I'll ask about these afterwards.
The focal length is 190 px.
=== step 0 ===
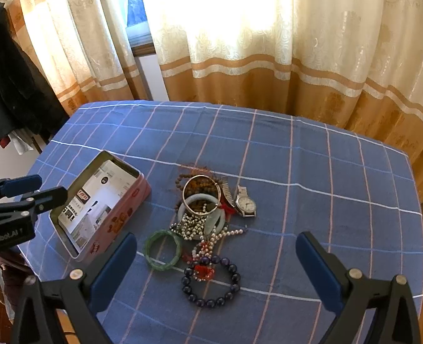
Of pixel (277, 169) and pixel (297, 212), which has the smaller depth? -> pixel (297, 212)
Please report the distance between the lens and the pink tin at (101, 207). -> 33.9 cm
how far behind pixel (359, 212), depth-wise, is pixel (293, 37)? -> 25.0 cm
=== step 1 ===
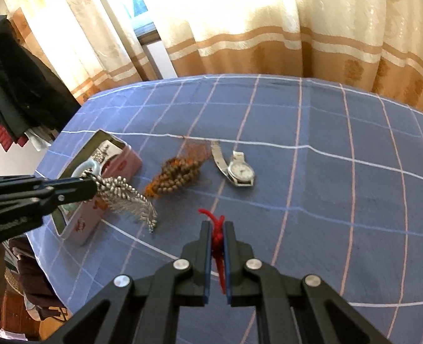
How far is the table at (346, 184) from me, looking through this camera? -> 19.9 cm
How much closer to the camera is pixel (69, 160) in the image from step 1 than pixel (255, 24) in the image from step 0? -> 12.8 cm
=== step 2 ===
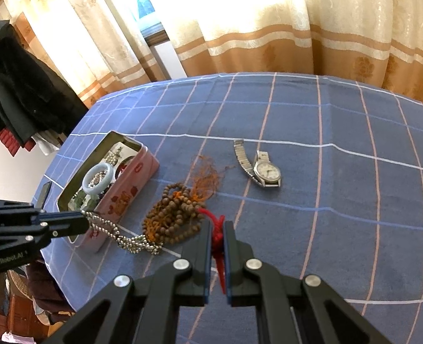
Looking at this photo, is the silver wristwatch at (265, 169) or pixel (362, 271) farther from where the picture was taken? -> the silver wristwatch at (265, 169)
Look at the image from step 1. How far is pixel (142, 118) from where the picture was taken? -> 40.3 cm
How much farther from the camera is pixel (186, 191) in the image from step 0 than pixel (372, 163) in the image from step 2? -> 11.9 cm
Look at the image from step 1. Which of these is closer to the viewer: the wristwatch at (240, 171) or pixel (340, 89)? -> the wristwatch at (240, 171)
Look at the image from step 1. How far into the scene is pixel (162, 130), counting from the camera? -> 35.3 cm
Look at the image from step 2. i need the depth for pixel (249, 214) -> 21.6 cm
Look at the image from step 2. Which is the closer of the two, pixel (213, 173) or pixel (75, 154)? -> pixel (213, 173)
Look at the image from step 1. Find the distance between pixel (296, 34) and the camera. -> 46.4 cm
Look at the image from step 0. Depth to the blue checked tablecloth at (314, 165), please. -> 33.6 cm
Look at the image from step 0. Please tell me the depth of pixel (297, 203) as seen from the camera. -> 29.6 cm
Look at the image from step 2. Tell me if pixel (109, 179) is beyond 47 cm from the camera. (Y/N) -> N
